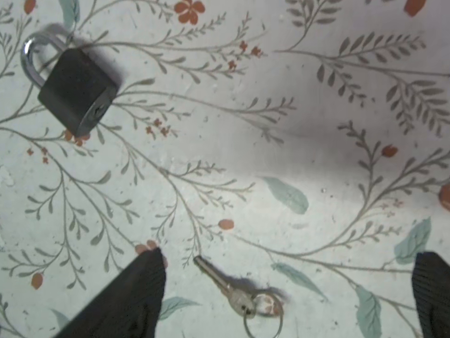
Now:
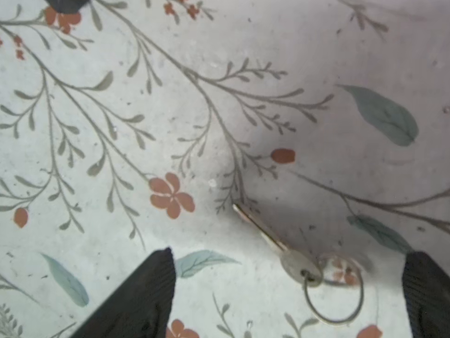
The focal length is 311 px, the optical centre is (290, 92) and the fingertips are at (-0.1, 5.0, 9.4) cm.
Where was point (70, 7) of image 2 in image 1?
[84, 130]
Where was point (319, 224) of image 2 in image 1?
[253, 271]
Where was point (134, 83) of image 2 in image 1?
[125, 178]
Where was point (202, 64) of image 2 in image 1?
[171, 164]
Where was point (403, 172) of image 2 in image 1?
[303, 232]
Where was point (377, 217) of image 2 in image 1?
[290, 264]
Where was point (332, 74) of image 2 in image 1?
[253, 169]
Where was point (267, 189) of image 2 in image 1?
[217, 248]
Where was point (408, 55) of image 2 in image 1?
[297, 157]
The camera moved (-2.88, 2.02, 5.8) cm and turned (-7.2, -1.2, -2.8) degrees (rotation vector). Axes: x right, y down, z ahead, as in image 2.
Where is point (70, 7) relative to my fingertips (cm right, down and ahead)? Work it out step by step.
In image 1: (84, 130)
Lens distortion: small, but non-square pixels can throw off triangulation
Depth ≈ 10.3 cm
Right of the camera ≈ -7.3 cm
Down from the camera ≈ -2.6 cm
Offset = (right, down, depth) − fingertips = (-7.3, -2.6, 10.3) − (-0.1, 5.0, 9.4) = (-7.2, -7.6, 0.9) cm
Between the fingers? no
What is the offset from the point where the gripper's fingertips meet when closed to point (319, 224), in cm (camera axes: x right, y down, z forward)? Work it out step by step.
In image 1: (253, 271)
Lens distortion: small
With the camera's turn undone = (253, 271) rotated by (7.2, 1.2, 2.8) degrees = (254, 220)
Parallax in x = 254 − 319 = -65 px
Pixels from centre = 254 − 290 = -36 px
Depth = (focal length × move right − pixels from centre × move ahead) ÷ parallax = (311 × (-2.88) − (-36) × 5.8) ÷ (-65) = (-895.68 − (-208.8)) ÷ (-65) = -686.88 ÷ (-65) = 10.6 cm
Right of the camera ≈ 1.0 cm
Down from the camera ≈ 4.2 cm
Offset = (right, down, depth) − fingertips = (1.0, 4.2, 10.6) − (-0.1, 5.0, 9.4) = (1.1, -0.8, 1.2) cm
Between the fingers? maybe
